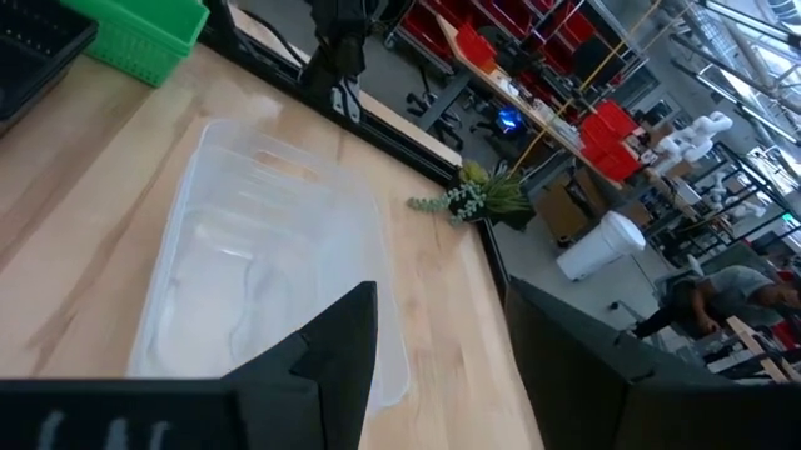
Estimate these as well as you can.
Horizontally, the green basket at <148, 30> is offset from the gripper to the left.
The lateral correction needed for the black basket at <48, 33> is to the left.
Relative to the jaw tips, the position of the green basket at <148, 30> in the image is higher.
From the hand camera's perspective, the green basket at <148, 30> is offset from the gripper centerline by 9.7 centimeters up.
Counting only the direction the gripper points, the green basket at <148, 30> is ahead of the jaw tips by 33.1 centimeters.
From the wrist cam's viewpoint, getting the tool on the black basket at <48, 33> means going up.
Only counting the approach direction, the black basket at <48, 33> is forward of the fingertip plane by 28.7 centimeters.
